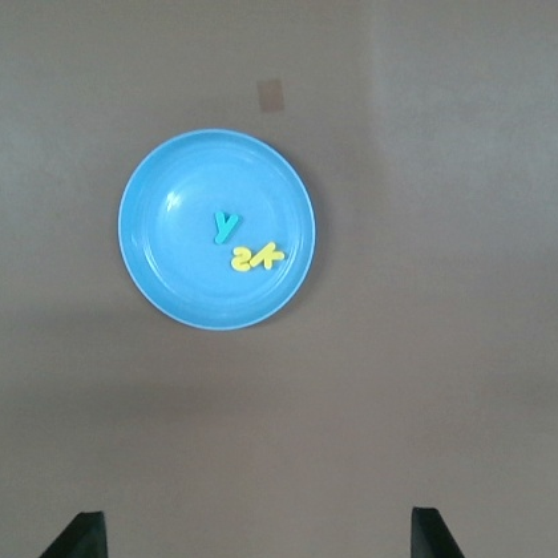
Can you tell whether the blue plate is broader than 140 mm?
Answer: Yes
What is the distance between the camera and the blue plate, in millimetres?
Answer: Around 543 mm
